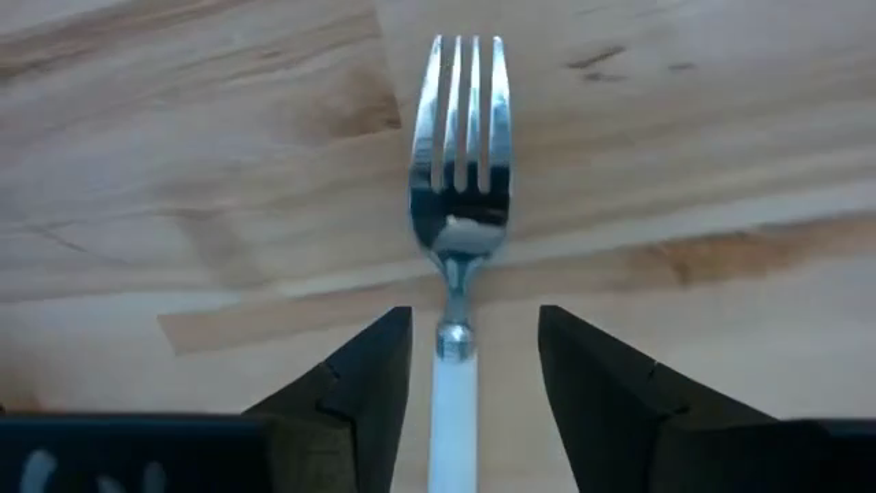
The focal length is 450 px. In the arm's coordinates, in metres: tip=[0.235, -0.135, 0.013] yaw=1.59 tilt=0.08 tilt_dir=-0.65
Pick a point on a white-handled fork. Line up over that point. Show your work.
White-handled fork: pixel (460, 206)
Going straight down, the gripper lands at: (478, 276)
Error right in the image: about -0.005 m
Error up in the image: about 0.028 m
Image right, in the arm's axes = (cos(yaw), sin(yaw)) = (cos(1.59), sin(1.59)) = (-0.019, 1.000)
Image up, in the arm's axes = (-sin(yaw), cos(yaw)) = (-1.000, -0.019)
Move = error right * image right + error up * image up = -0.005 * (-0.019, 1.000) + 0.028 * (-1.000, -0.019) = (-0.028, -0.006) m
Goal = tip + move = (0.235, -0.135) + (-0.028, -0.006) = (0.207, -0.141) m
Length of the move = sqrt((-0.028)^2 + (-0.006)^2) = 0.029 m
Already lined up (within 0.02 m)? 0.029 >= 0.02, so no
